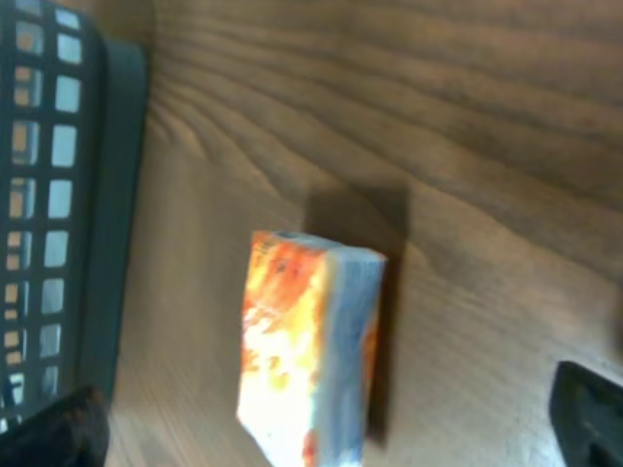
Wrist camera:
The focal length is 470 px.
**Quick one: depth of pixel (620, 89) in centimeters?**
10

**Report the point-to-point distance between pixel (86, 70) and pixel (548, 234). I need it in centimeters.**
30

**What's the distance to pixel (189, 5) from the camera position in centimeters?**
28

**Distance from camera: which is greater, pixel (548, 234) or pixel (157, 364)?**
pixel (157, 364)

